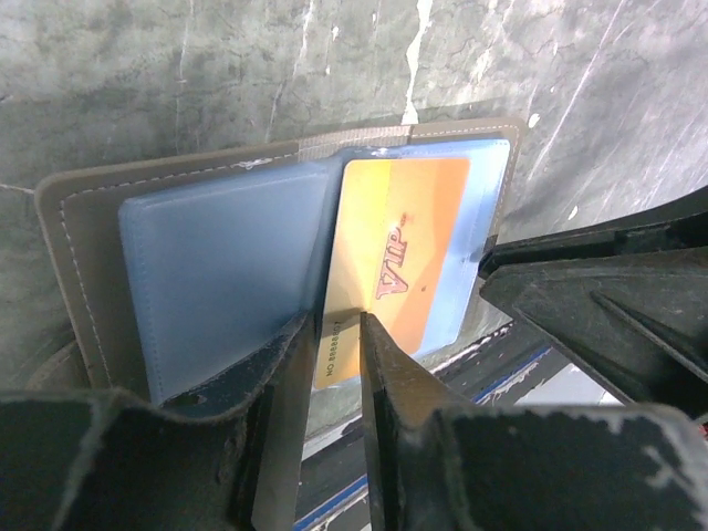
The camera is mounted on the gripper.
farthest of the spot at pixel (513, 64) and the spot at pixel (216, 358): spot at pixel (513, 64)
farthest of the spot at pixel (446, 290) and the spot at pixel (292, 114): spot at pixel (446, 290)
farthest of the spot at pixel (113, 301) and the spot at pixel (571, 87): spot at pixel (571, 87)
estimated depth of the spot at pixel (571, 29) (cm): 17.9
